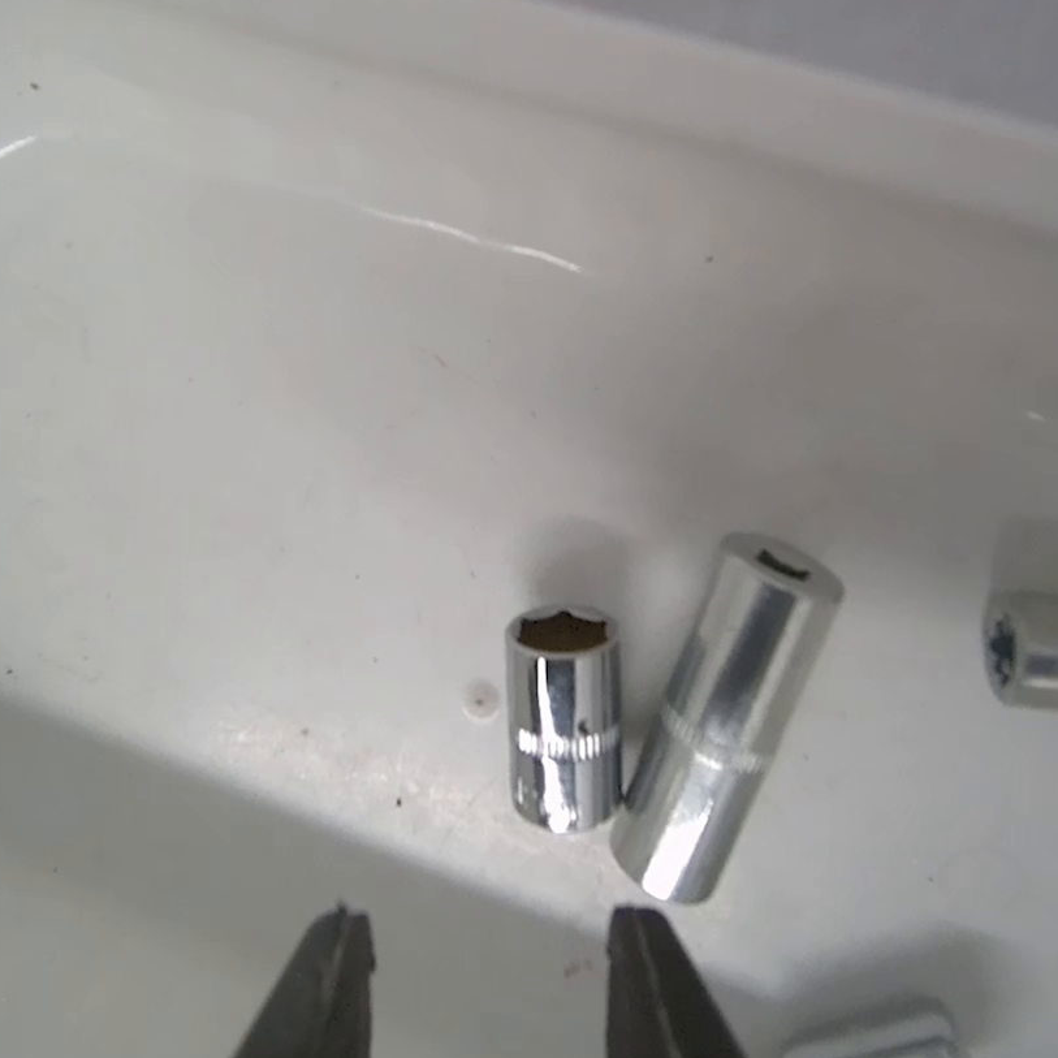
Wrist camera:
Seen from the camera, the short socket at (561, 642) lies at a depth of 125 mm.
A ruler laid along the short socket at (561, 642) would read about 33 mm.
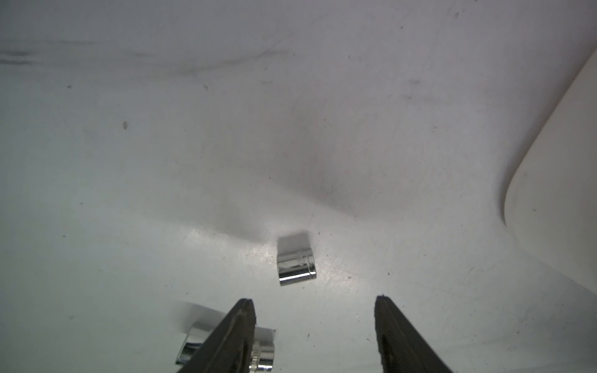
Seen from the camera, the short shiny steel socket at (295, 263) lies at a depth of 122 mm.
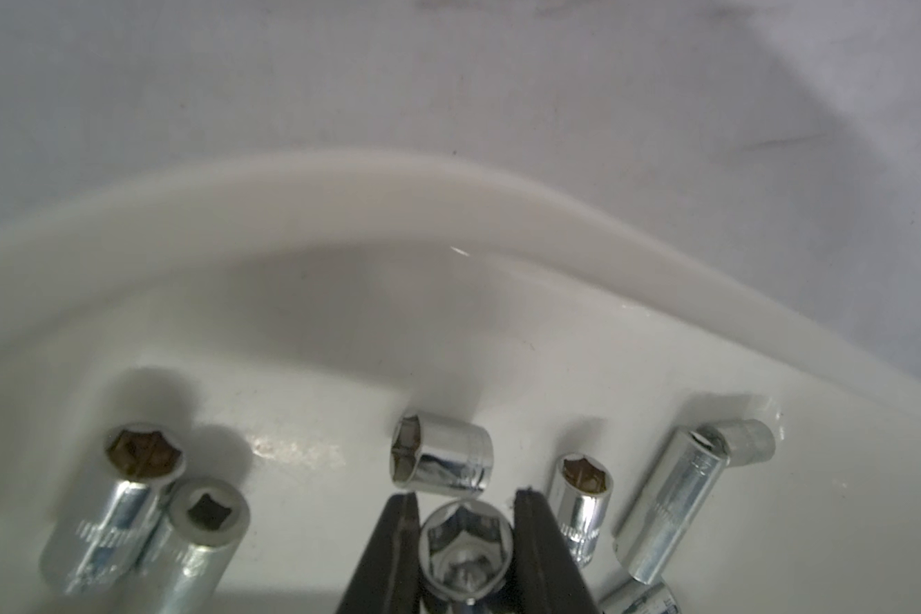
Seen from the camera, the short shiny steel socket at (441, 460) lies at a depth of 111 mm.
